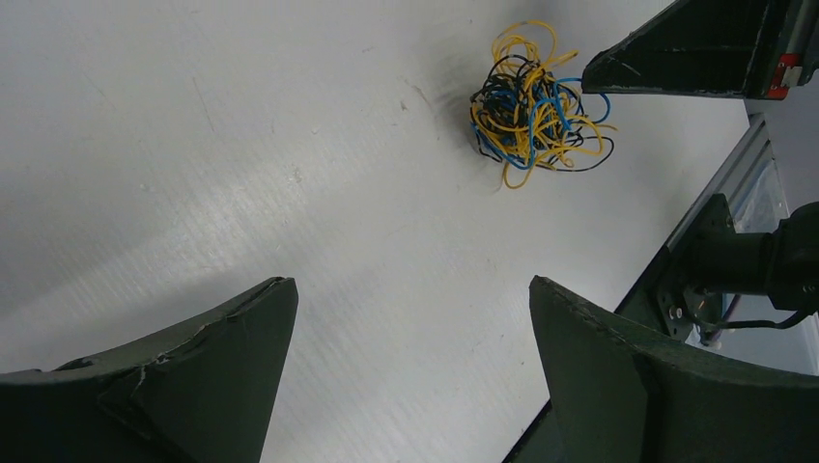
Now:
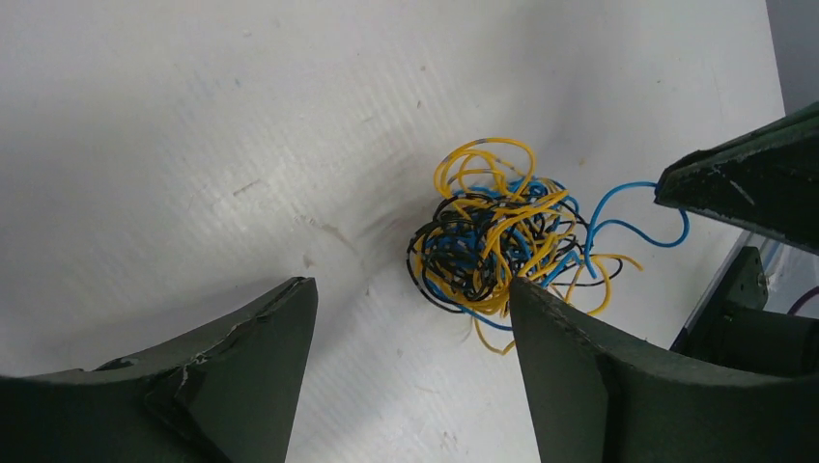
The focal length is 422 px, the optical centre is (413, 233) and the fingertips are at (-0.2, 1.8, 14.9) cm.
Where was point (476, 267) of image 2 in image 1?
[516, 105]
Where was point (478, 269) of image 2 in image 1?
[517, 106]
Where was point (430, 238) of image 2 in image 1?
[486, 92]
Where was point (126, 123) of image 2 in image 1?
out of view
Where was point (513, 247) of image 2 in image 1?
[540, 90]
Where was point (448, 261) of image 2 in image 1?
[498, 103]
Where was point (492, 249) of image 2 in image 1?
[526, 91]
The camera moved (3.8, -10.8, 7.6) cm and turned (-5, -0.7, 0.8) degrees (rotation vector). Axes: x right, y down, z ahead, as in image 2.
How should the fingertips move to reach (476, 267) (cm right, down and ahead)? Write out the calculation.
Same point in image 1: (516, 105)
Lens distortion: small
Corrected for the turn = (516, 105) rotated by (5, 0.7, -0.8) degrees = (523, 62)
Disparity in y = 62 - 267 = -205 px
Pixels from centre = 62 - 233 = -171 px
Depth = (focal length × move down - pixels from centre × move ahead) / disparity = (422 × (-10.8) - (-171) × 7.6) / (-205) = (-4557.6 - (-1299.6)) / (-205) = -3258 / (-205) = 15.9 cm
Right of the camera = (x - centre x) × depth / focal length = (476 - 413) × 15.9 / 422 = 2.4 cm
Down from the camera = (y - centre y) × depth / focal length = (267 - 233) × 15.9 / 422 = 1.3 cm
Offset = (right, down, depth) - fingertips = (2.4, 1.3, 15.9) - (-0.2, 1.8, 14.9) = (2.6, -0.5, 1.0) cm
If I closed now, would that point be between the fingertips? maybe
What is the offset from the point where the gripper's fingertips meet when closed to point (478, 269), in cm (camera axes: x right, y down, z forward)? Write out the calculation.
Same point in image 1: (517, 106)
Lens distortion: small
Corrected for the turn = (517, 106) rotated by (5, 0.7, -0.8) degrees = (524, 63)
Disparity in y = 63 - 269 = -206 px
Pixels from centre = 63 - 233 = -170 px
Depth = (focal length × move down - pixels from centre × move ahead) / disparity = (422 × (-10.8) - (-170) × 7.6) / (-206) = (-4557.6 - (-1292)) / (-206) = -3265.6 / (-206) = 15.9 cm
Right of the camera = (x - centre x) × depth / focal length = (478 - 413) × 15.9 / 422 = 2.4 cm
Down from the camera = (y - centre y) × depth / focal length = (269 - 233) × 15.9 / 422 = 1.4 cm
Offset = (right, down, depth) - fingertips = (2.4, 1.4, 15.9) - (-0.2, 1.8, 14.9) = (2.6, -0.4, 1.0) cm
If I closed now, would that point be between the fingertips? maybe
